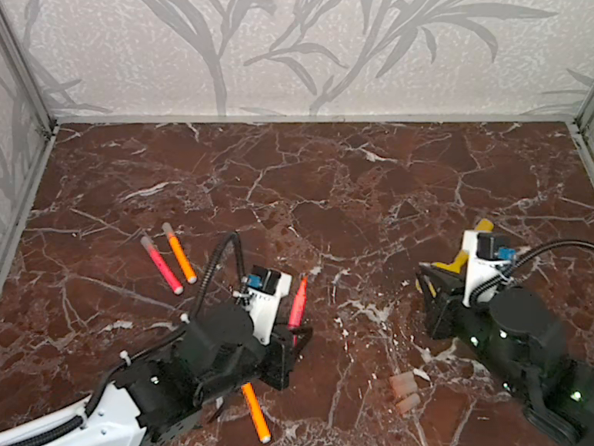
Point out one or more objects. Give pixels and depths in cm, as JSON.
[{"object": "orange pen beside red", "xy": [168, 229], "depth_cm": 105.3}, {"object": "clear pen cap pair", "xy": [402, 383], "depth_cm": 87.1}, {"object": "clear pen cap pair", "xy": [400, 386], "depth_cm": 87.0}]
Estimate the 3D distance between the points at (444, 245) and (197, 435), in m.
0.533
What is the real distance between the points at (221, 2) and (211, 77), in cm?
18.5
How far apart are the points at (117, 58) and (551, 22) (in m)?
0.865
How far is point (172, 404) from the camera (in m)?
0.596
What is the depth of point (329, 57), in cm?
116.2
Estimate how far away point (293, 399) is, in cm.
86.5
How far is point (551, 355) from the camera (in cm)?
58.5
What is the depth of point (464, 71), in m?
1.200
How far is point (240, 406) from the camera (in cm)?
85.7
